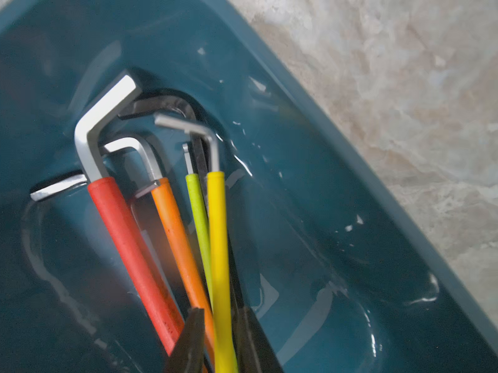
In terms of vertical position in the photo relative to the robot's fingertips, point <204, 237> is further up.
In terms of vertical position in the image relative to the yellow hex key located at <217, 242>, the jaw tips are further down.
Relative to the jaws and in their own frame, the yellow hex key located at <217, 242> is 0.00 metres left, 0.02 metres up and 0.02 metres forward.
